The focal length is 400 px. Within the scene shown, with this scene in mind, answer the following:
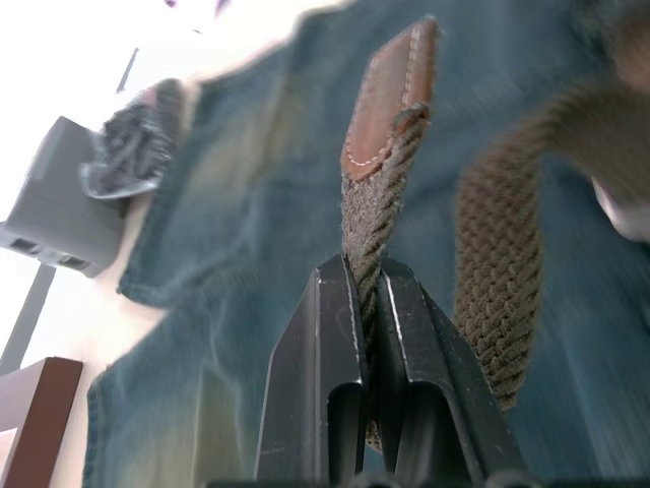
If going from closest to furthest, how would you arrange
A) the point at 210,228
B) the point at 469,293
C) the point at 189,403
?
the point at 469,293
the point at 189,403
the point at 210,228

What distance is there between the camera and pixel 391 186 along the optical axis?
0.255ft

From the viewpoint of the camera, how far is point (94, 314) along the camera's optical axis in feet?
1.538

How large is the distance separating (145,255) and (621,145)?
400mm

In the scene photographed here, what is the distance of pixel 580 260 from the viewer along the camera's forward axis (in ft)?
0.491

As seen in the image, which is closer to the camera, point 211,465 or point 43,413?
point 211,465

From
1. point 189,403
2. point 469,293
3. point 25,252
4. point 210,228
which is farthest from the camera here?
point 25,252

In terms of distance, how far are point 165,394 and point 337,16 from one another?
35.0 cm

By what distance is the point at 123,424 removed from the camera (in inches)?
12.92

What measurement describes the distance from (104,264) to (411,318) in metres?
0.491

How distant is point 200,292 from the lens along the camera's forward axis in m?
0.325

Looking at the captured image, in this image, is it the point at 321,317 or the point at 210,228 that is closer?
the point at 321,317

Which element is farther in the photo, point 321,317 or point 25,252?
point 25,252

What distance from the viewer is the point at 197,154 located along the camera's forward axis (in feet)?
1.427

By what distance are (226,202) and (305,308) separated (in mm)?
309

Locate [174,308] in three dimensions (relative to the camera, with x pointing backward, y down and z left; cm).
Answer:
(-34.5, 5.7, 13.0)

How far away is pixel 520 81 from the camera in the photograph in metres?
0.210

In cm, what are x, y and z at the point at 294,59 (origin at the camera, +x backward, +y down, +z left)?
(-38.2, -17.4, 3.0)

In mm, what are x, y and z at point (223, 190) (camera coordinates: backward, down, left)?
(-376, -48, 95)

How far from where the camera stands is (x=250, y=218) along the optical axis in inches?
12.74

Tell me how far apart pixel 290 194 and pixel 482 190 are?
0.687 ft

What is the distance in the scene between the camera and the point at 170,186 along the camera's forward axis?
435mm

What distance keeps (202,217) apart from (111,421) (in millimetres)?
192
